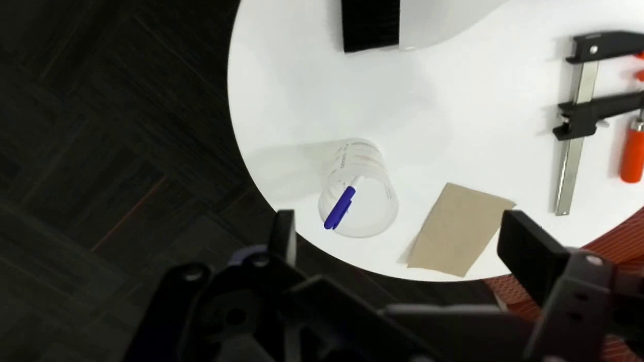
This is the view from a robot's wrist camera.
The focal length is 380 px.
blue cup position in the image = Not in this picture.
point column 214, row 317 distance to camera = 111 millimeters.
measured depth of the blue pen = 434 millimeters.
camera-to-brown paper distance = 575 millimeters.
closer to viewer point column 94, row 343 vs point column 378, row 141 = Point column 378, row 141.
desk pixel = column 455, row 123
